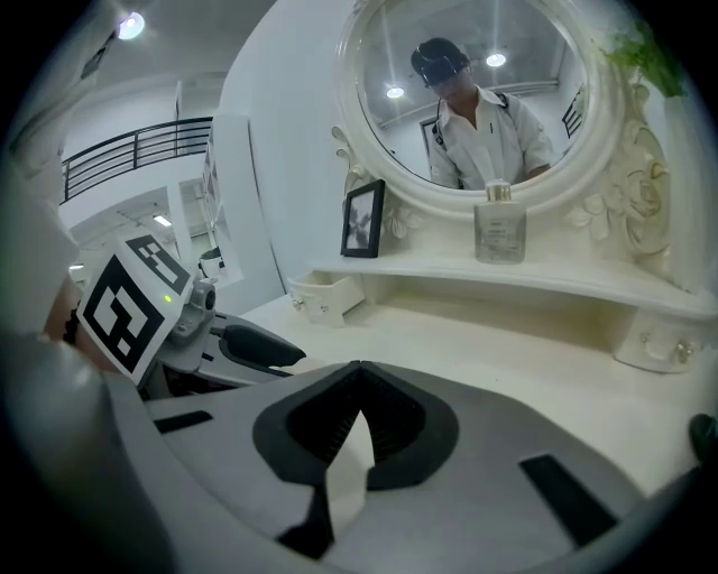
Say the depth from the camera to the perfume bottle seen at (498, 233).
0.169 m

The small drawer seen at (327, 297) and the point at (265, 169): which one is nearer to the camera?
the small drawer seen at (327, 297)

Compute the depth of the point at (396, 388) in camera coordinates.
0.072 m

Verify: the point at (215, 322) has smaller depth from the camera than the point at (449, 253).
yes

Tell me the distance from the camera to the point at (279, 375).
0.123 m

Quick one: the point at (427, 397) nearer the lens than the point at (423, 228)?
yes

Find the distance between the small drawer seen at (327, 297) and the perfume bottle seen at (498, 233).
0.257 m

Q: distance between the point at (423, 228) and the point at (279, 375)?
0.321 m

